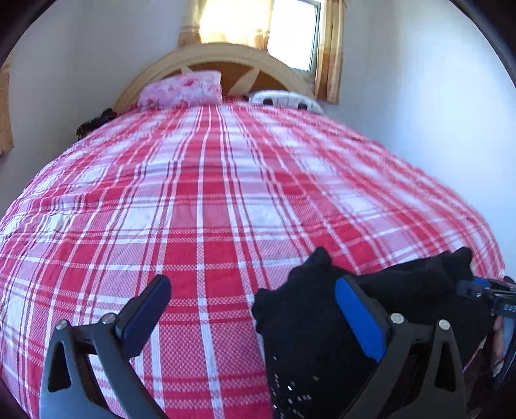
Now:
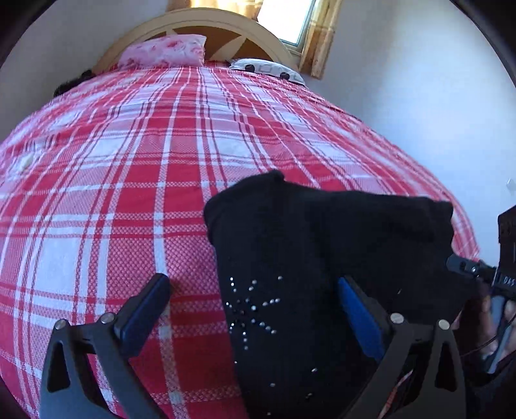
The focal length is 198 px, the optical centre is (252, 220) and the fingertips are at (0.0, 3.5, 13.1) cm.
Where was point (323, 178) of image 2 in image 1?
[352, 242]
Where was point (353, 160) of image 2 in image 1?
[380, 211]
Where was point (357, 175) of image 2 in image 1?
[384, 231]
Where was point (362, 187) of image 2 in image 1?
[389, 245]
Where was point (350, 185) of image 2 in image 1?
[377, 246]
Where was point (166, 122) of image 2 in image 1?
[195, 188]
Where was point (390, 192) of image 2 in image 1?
[416, 243]
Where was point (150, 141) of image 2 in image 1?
[182, 212]
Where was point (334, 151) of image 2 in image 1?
[361, 203]
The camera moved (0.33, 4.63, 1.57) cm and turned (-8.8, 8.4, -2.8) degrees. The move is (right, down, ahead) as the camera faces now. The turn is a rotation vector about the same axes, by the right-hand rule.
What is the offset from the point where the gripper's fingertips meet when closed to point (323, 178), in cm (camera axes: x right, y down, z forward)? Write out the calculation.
Same point in image 1: (352, 242)
Lens distortion: too large to triangulate
Estimated depth ≈ 22.3 cm
Right of the camera ≈ 8.6 cm
Down from the camera ≈ -5.1 cm
Offset = (right, down, depth) − fingertips = (8.6, -5.1, 22.3) − (0.0, 3.5, 13.1) = (8.6, -8.6, 9.2) cm
Between the fingers? no
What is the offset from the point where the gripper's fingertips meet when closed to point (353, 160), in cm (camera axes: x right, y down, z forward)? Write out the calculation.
Same point in image 1: (380, 211)
Lens distortion: too large to triangulate
Estimated depth ≈ 27.3 cm
Right of the camera ≈ 16.1 cm
Down from the camera ≈ -9.6 cm
Offset = (right, down, depth) − fingertips = (16.1, -9.6, 27.3) − (0.0, 3.5, 13.1) = (16.1, -13.1, 14.2) cm
Between the fingers? no
